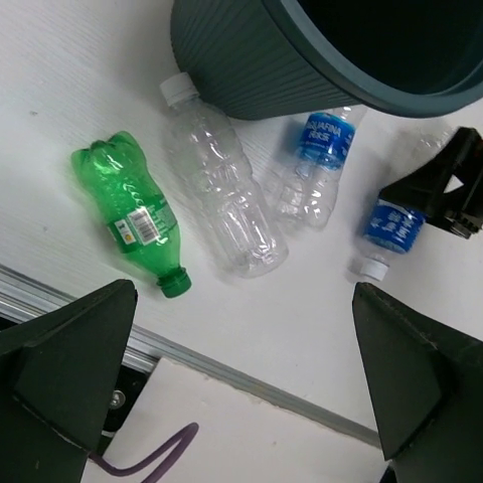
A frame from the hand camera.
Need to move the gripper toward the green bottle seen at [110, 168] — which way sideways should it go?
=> left
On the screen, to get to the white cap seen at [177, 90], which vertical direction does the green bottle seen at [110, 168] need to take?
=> up
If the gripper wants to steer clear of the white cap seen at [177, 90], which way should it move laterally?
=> right
